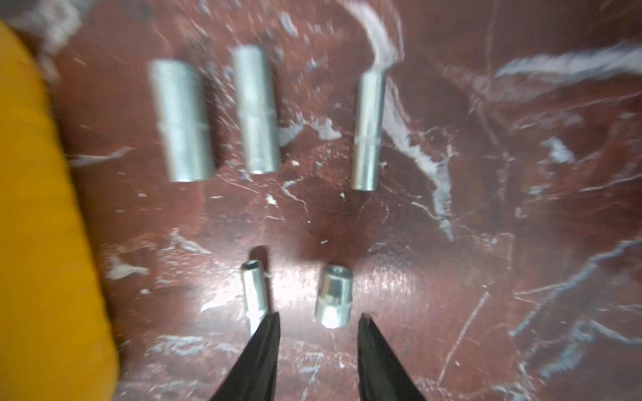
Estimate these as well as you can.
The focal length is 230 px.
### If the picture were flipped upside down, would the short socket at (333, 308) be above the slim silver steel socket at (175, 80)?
yes

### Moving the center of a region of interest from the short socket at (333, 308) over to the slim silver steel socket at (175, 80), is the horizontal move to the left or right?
left

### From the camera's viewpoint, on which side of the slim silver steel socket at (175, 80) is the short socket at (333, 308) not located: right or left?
left

